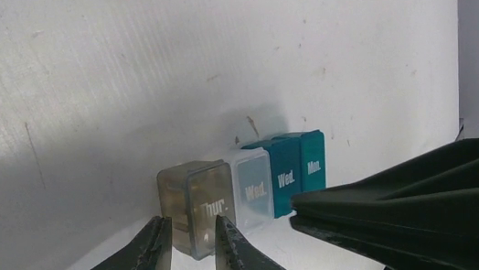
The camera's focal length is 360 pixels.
### How far are the fingers' ends from the teal-blue box seen at column 284, row 149 in centimetres? Round it. Say it as you would aloud.
Seven centimetres

